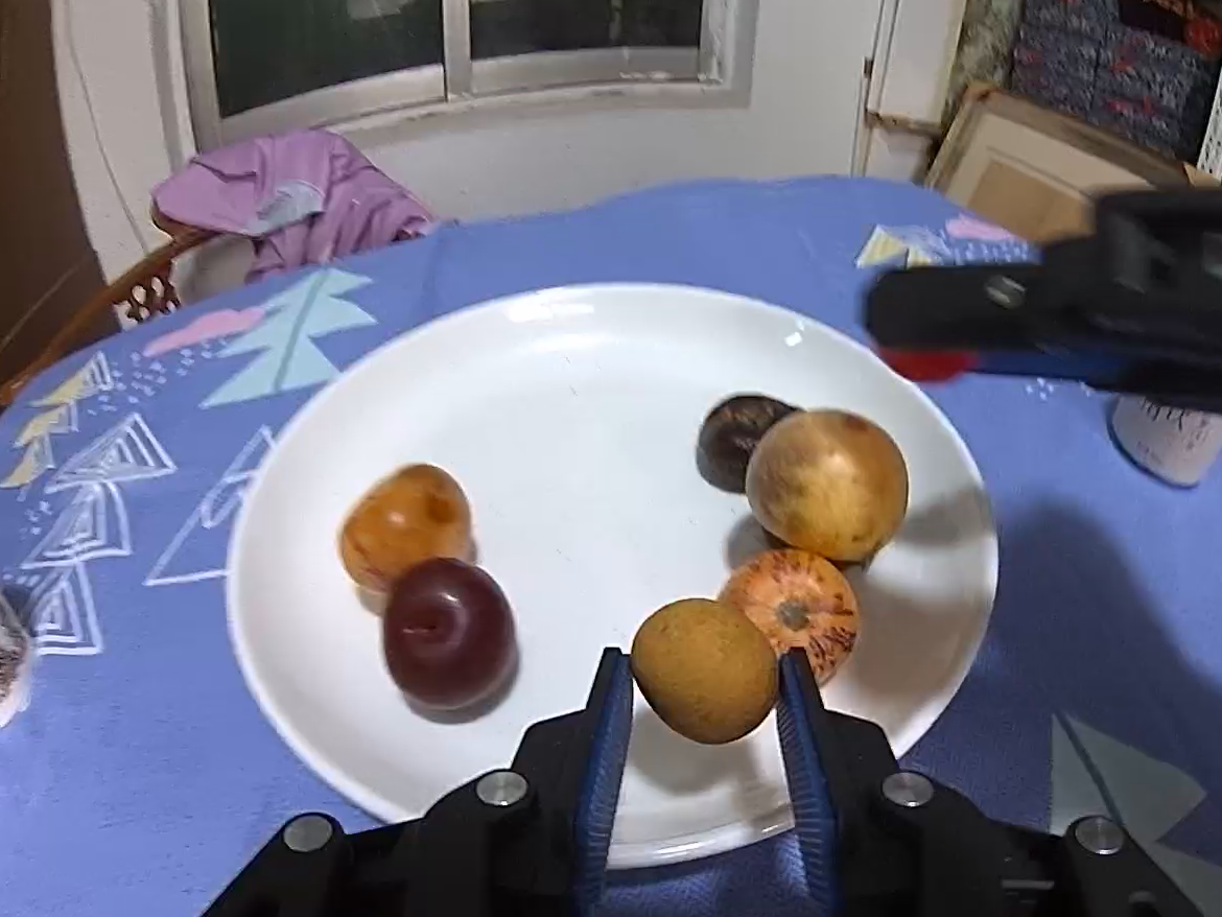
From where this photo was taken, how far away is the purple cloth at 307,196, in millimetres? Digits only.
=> 706
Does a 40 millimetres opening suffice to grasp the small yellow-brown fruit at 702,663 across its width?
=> Yes.
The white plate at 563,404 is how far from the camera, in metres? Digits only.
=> 0.273
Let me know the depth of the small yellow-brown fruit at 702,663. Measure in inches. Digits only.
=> 4.4
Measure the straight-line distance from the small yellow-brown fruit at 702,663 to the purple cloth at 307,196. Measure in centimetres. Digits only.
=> 94.1
